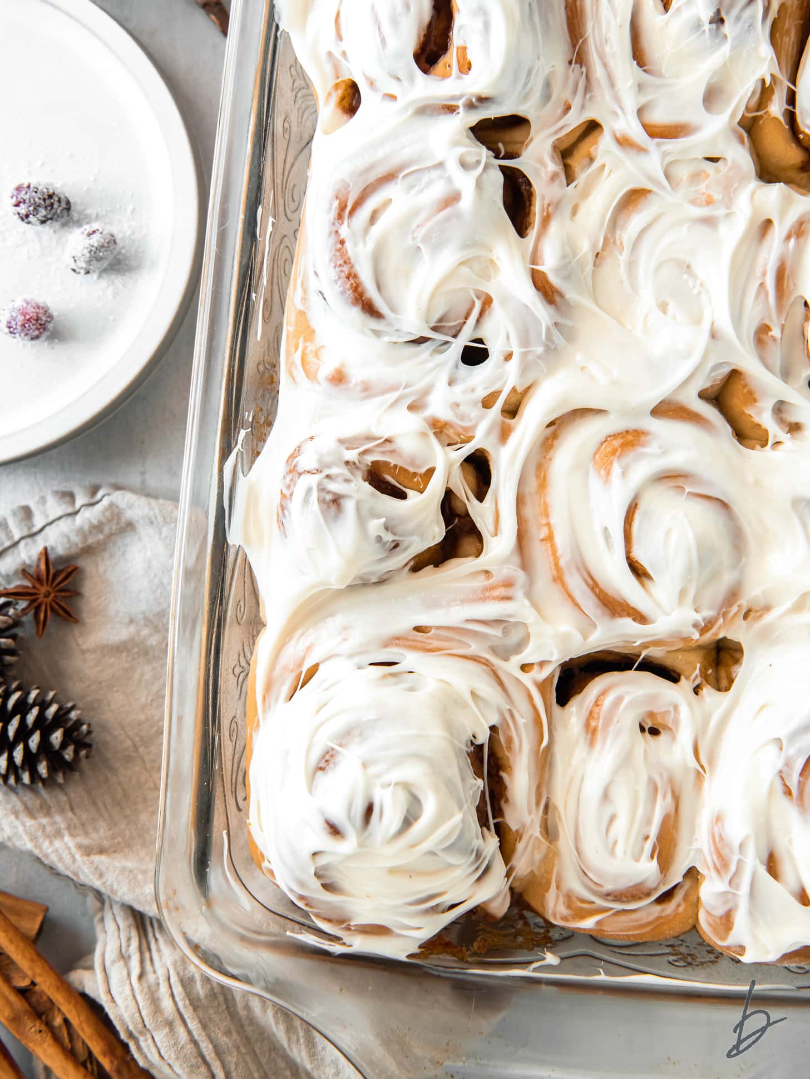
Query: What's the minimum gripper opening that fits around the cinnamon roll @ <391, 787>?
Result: I'd say 75 mm.
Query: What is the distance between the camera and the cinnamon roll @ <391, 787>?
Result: Depth: 326 mm.
